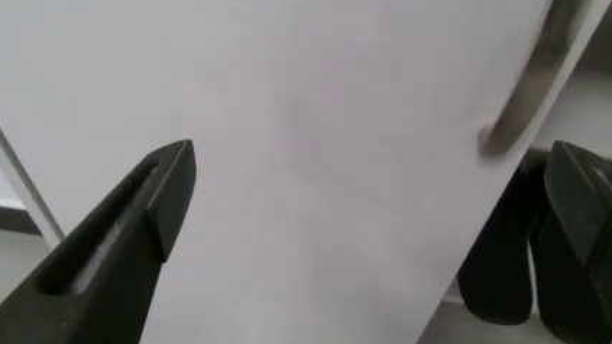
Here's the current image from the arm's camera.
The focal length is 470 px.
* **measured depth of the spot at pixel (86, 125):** 29.8 centimetres.
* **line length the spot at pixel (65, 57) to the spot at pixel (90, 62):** 1.3 centimetres.
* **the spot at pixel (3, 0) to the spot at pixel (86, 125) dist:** 7.9 centimetres.
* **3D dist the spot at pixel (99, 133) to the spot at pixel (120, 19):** 8.6 centimetres.
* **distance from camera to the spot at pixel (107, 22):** 24.5 centimetres.
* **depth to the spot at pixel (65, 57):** 26.5 centimetres.
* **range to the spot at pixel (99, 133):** 30.1 centimetres.
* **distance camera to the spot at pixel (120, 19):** 24.2 centimetres.
